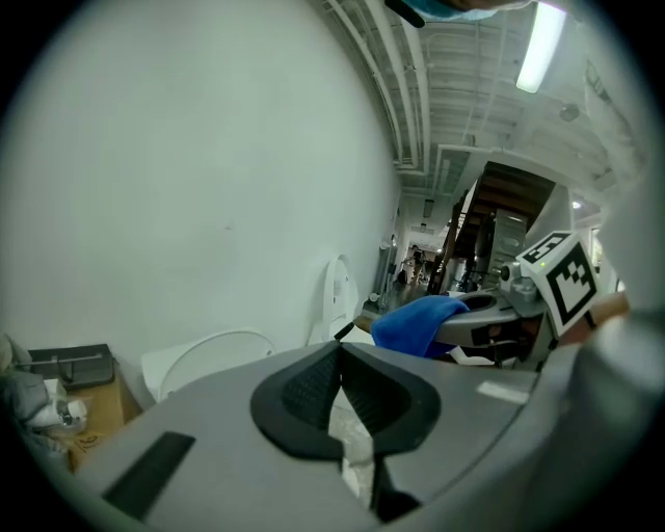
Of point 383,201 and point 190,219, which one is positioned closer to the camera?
point 190,219

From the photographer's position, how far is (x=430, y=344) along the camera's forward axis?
142 mm

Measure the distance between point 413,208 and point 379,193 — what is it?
248.5 cm

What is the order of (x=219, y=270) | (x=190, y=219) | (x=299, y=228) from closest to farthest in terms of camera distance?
(x=190, y=219) < (x=219, y=270) < (x=299, y=228)

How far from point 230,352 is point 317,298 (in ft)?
2.53

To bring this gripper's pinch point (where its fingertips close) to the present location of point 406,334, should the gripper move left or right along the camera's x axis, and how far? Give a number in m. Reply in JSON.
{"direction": "right", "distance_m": 0.073}

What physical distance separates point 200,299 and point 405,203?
4.00 metres

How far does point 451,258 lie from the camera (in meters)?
2.56

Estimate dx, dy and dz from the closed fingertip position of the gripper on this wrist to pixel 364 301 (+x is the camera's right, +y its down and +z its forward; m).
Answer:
(0.425, 0.483, 2.081)

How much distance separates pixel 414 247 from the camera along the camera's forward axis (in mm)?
4129

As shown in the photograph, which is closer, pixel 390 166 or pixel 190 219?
pixel 190 219

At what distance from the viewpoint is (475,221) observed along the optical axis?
7.253 feet

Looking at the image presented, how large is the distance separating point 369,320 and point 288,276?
1597 millimetres

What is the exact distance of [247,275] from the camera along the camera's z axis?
1.930ft

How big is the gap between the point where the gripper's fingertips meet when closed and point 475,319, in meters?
0.12

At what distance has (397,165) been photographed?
2.10m

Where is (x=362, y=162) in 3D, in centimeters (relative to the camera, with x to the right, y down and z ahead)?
(24.1, -87.3, 119.4)

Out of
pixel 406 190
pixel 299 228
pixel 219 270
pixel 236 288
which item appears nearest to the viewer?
pixel 219 270

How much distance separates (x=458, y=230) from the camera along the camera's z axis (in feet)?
9.54

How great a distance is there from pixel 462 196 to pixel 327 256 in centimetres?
321.2

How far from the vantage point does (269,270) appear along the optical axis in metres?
0.68

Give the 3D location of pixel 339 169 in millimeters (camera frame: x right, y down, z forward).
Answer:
(35, -629, 948)

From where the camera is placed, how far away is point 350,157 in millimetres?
1028

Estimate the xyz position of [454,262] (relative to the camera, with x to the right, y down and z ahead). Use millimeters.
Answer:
(2201, -39, 2456)

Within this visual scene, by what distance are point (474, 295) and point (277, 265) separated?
28.11 inches

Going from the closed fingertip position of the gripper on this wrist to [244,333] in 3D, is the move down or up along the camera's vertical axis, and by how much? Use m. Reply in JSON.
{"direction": "down", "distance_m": 0.124}

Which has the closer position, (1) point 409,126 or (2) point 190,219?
(2) point 190,219
